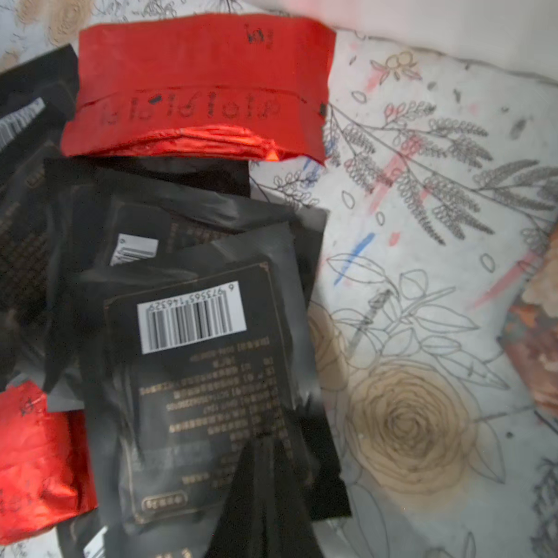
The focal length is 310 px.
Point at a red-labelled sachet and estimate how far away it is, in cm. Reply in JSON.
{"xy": [215, 84], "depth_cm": 10.9}
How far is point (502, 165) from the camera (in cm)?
9.8
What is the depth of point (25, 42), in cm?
19.6
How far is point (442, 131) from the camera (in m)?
0.105
